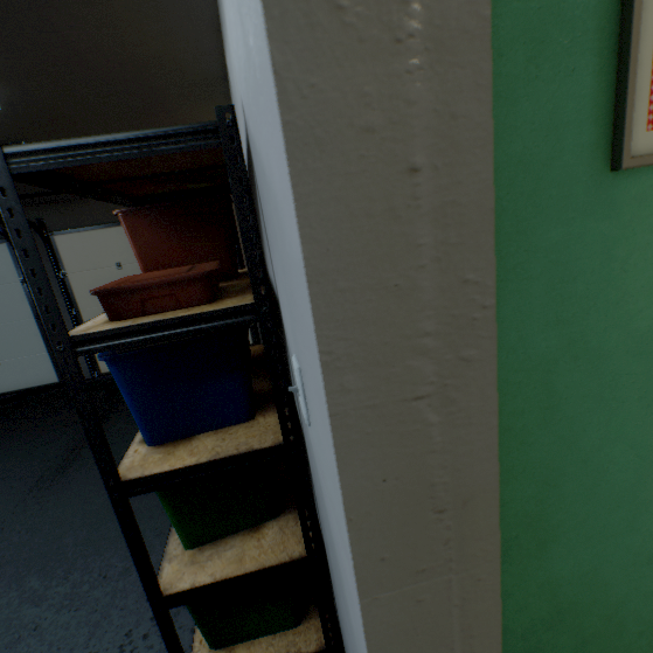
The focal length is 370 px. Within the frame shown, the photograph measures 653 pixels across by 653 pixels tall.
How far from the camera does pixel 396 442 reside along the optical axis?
1.40ft

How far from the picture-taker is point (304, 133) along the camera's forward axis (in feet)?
1.09

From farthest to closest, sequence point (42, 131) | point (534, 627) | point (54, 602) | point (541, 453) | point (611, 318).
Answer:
point (42, 131) > point (54, 602) > point (534, 627) > point (541, 453) > point (611, 318)

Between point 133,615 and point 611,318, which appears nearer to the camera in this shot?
point 611,318

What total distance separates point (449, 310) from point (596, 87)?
58 centimetres

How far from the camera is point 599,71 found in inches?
25.9

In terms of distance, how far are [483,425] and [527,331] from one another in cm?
39

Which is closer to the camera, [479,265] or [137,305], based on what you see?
[479,265]

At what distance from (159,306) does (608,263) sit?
1.14 m

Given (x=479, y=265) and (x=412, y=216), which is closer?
(x=412, y=216)

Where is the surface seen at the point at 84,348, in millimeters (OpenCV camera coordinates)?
(-663, 62, 1012)

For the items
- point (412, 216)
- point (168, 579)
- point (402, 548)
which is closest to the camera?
point (412, 216)

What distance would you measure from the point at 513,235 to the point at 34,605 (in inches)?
110

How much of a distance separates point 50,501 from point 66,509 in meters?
0.23

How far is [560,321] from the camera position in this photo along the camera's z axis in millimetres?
764

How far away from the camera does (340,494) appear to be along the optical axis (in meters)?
0.44

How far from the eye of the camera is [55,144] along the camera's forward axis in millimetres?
894

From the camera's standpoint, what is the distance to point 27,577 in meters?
2.10

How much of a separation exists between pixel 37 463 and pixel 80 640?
222 cm

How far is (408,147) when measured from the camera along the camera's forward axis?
0.35 metres

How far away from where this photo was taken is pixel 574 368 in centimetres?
80

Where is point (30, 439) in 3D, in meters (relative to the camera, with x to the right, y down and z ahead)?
(-3.09, 1.19, 3.83)

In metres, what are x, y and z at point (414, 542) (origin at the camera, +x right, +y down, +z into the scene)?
(0.11, 0.27, 0.47)
